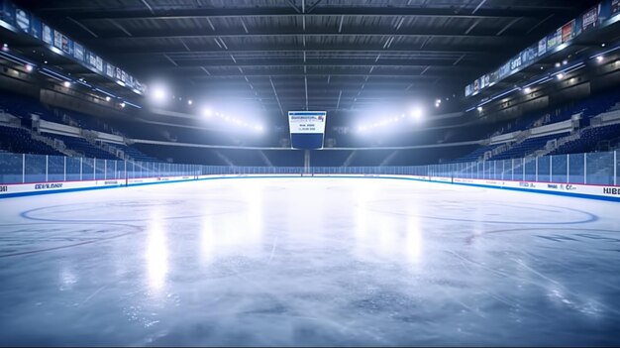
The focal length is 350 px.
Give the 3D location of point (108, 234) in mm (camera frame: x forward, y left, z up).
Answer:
(6824, 3972, -1191)

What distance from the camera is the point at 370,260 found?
194 inches

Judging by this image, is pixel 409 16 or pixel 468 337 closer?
pixel 468 337

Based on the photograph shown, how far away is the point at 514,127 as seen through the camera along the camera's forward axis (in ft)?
111

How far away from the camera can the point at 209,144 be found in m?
51.4

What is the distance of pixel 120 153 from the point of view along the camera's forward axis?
109 ft

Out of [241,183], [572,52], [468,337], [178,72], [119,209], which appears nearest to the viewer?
[468,337]

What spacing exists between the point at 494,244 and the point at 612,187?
12.3m

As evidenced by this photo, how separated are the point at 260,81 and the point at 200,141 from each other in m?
26.5

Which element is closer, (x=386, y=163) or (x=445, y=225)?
(x=445, y=225)

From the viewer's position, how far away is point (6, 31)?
14531mm

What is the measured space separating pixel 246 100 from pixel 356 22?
68.6 feet

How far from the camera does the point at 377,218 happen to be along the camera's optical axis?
9141mm

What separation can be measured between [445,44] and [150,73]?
58.4ft

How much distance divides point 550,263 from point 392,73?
20563 millimetres

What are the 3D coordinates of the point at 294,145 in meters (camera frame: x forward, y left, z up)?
(48.75, 2.16, 4.04)

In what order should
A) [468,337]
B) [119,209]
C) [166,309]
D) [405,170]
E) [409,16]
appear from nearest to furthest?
[468,337]
[166,309]
[119,209]
[409,16]
[405,170]

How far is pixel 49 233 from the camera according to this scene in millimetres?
6938

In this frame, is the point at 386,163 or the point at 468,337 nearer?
the point at 468,337

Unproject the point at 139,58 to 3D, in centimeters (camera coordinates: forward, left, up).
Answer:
(2028, 1001, 679)

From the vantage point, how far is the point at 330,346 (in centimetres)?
249

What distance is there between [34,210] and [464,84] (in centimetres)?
2603

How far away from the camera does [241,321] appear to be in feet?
9.48
